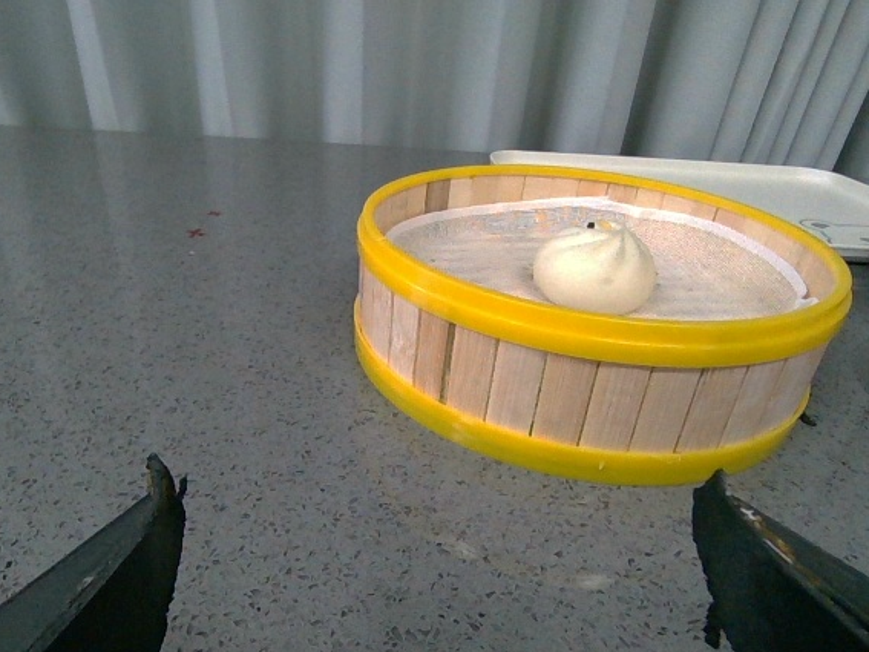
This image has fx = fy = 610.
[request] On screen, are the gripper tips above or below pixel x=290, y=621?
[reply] above
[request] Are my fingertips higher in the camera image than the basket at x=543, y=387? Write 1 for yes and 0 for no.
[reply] 0
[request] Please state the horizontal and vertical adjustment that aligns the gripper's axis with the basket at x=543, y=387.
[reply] 4.9 centimeters to the right, 4.0 centimeters down
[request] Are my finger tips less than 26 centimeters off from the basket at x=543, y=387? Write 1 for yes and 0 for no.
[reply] 1
